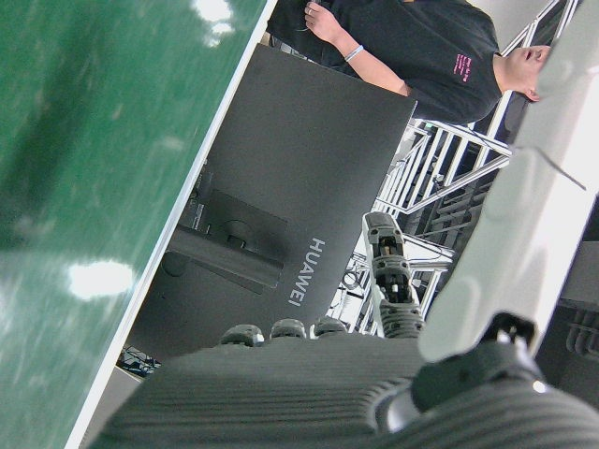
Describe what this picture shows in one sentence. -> A robotic hand is seen close up beside a glossy green surface, with the back of a black Huawei monitor and a person in a black T-shirt beyond it.
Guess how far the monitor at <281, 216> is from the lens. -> approx. 0.606 m
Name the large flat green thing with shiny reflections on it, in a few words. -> a green tabletop
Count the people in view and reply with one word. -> One
